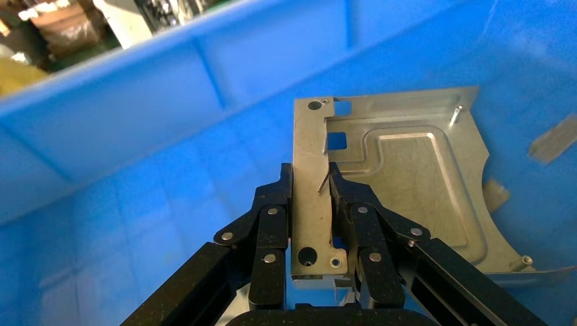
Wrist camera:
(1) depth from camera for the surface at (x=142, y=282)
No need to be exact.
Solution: ~20 cm
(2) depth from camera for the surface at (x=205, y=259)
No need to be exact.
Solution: ~10 cm
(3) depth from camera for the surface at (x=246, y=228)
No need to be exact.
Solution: ~11 cm
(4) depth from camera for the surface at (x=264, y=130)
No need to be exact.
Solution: ~25 cm
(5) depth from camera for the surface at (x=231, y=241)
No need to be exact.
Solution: ~11 cm
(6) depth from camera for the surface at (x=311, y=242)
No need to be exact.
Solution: ~14 cm
